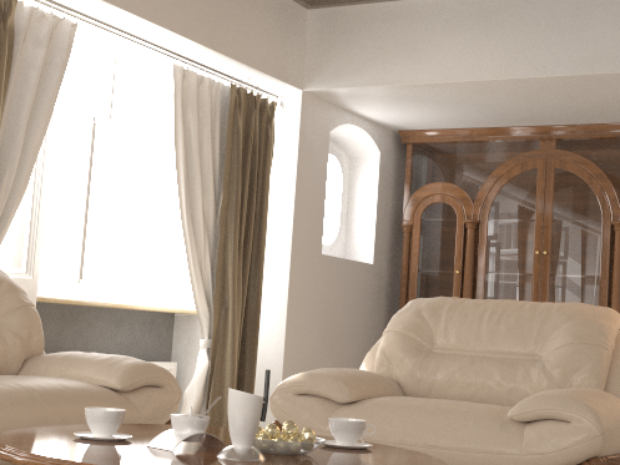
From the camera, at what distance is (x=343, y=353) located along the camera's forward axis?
7.91 m

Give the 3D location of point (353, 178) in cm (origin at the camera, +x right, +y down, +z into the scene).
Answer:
(33, -41, 848)

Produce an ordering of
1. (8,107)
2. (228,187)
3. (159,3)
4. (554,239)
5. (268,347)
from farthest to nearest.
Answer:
(554,239), (268,347), (228,187), (159,3), (8,107)

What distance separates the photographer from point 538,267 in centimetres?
791

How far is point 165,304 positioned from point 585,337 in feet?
13.1

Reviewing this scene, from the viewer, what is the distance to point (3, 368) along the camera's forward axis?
4.11 meters

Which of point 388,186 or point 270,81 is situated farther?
point 388,186

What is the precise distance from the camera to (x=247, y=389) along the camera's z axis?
6.94m

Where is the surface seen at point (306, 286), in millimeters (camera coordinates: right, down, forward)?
(-25, 360, 7436)

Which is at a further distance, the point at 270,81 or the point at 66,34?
the point at 270,81

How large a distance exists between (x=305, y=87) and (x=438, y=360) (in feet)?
10.6

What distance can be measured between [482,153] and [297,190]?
1667 millimetres

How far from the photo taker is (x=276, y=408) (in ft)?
13.9

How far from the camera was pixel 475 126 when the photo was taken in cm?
817

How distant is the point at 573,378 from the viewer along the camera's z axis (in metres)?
4.25

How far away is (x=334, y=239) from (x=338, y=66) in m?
1.52

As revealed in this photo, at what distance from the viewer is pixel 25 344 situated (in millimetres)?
4209

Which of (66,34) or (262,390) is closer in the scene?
(66,34)

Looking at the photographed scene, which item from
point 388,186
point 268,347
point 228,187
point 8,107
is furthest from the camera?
point 388,186

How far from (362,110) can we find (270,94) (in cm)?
92

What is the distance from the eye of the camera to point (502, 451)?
3771 millimetres

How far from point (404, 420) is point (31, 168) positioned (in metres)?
2.44

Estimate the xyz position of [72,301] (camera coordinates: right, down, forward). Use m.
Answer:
(-1.37, 0.40, 6.40)
